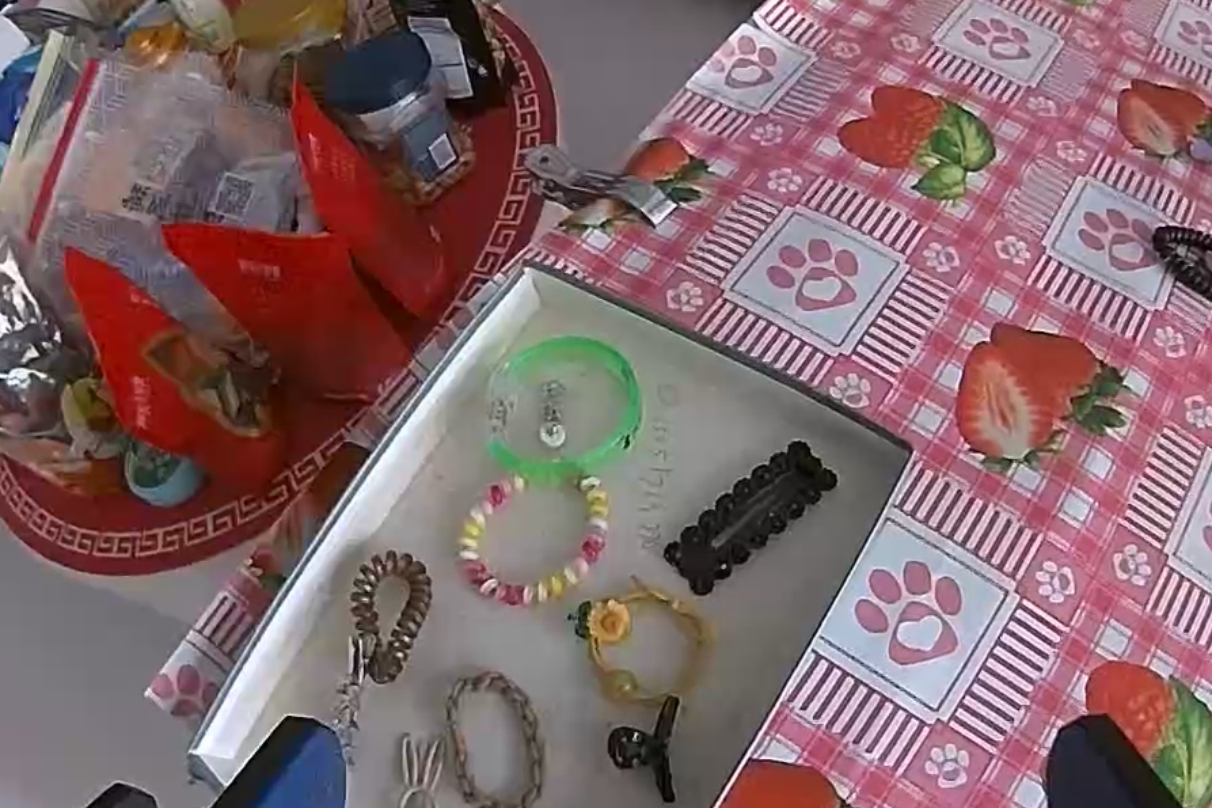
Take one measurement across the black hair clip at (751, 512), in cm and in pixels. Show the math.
True size ≈ 7.9 cm
Opposite edges: (680, 572), (817, 459)
Size in the image = sqrt((817 - 680)^2 + (572 - 459)^2) = 178 px
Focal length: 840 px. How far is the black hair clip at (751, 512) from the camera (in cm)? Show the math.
Distance from the camera = focal length * true size / size in the image = 840 * 7.9 / 178 = 37.3 cm
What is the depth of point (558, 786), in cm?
33.5
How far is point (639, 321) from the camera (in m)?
0.386
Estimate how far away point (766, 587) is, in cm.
35.9
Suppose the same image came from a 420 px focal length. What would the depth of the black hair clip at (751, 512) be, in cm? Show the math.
Distance from the camera = focal length * true size / size in the image = 420 * 7.9 / 178 = 18.6 cm
